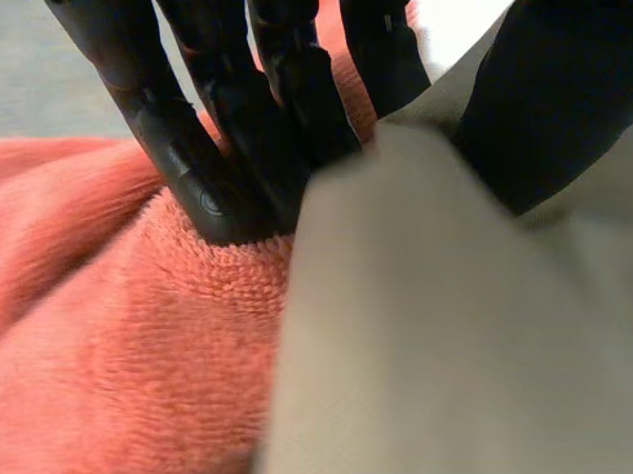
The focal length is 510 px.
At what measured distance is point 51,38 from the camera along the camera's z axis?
0.516 meters

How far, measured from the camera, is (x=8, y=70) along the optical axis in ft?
1.684

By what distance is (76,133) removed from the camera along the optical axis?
54.5 cm

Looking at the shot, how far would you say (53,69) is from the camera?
52.3cm
